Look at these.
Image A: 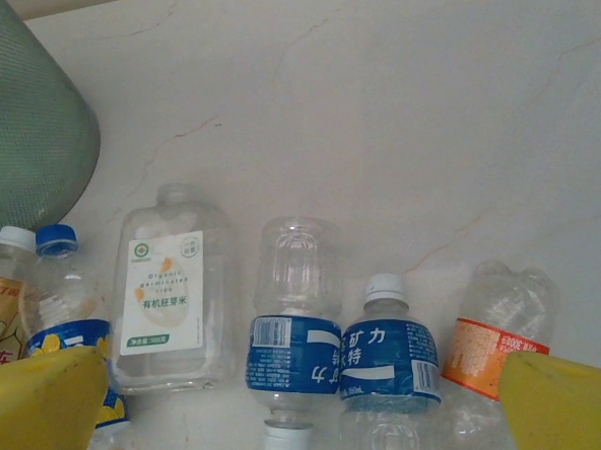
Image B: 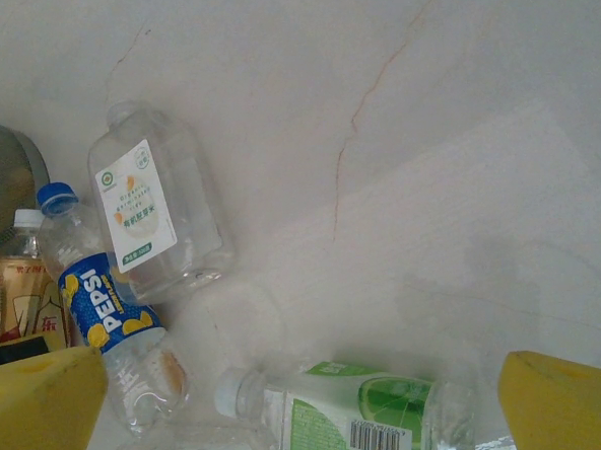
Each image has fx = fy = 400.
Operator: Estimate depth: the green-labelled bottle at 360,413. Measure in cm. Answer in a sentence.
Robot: The distance from the camera to the green-labelled bottle at 360,413 is 21.2 cm.
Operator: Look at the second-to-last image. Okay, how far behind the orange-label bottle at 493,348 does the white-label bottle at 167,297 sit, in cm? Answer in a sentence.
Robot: Depth-wise, the white-label bottle at 167,297 exceeds the orange-label bottle at 493,348 by 4.2 cm.
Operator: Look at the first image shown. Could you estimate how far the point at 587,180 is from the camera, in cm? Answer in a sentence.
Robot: The point at 587,180 appears at a camera distance of 33.2 cm.
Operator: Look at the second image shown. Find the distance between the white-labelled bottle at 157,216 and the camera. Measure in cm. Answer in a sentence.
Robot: The range from the camera to the white-labelled bottle at 157,216 is 28.7 cm.
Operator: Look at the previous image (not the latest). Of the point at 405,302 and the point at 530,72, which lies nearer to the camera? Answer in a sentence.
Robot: Of the two, the point at 405,302 and the point at 530,72, the one nearest the camera is the point at 405,302.
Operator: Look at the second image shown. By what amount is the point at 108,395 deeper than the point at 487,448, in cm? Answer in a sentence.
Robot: The extra depth of the point at 108,395 over the point at 487,448 is 5.8 cm.
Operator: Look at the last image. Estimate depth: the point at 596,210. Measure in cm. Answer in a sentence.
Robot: In camera coordinates, the point at 596,210 has a depth of 22.1 cm.
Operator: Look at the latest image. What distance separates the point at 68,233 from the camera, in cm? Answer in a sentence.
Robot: The point at 68,233 has a depth from the camera of 34.9 cm.
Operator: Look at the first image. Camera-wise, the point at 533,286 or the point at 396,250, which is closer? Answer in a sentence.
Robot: Out of the point at 533,286 and the point at 396,250, closest to the camera is the point at 533,286.
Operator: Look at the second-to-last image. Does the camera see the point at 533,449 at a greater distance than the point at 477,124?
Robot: No
